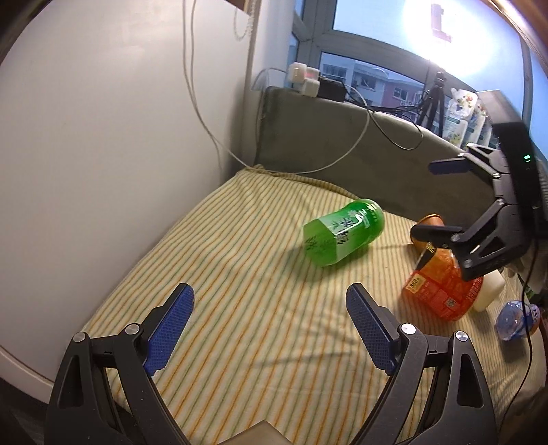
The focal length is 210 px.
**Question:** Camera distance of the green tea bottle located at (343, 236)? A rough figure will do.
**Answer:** approximately 9 inches

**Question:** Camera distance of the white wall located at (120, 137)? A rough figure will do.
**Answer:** approximately 7 inches

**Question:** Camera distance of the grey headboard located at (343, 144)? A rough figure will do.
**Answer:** approximately 16 inches

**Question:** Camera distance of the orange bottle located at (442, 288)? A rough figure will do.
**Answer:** approximately 7 inches

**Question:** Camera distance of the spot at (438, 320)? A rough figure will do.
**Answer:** approximately 7 inches

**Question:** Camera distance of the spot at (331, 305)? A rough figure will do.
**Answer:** approximately 8 inches

